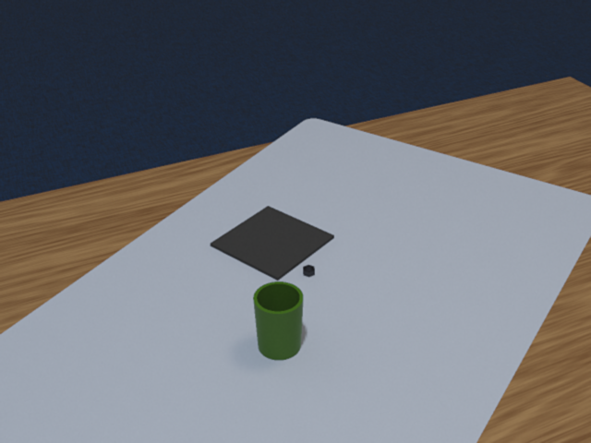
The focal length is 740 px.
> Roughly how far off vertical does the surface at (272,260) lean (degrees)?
90
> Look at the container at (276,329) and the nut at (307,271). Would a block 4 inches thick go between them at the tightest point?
No.
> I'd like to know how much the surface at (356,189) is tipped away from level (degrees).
0
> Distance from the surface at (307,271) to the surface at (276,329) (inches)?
4
